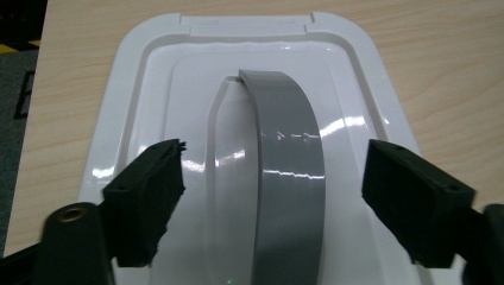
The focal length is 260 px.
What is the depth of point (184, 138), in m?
0.144
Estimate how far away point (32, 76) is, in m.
0.943
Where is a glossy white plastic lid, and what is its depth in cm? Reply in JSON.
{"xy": [182, 54], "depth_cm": 17.1}
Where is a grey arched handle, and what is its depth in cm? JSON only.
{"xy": [291, 206], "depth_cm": 9.0}
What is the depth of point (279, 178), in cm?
9.1
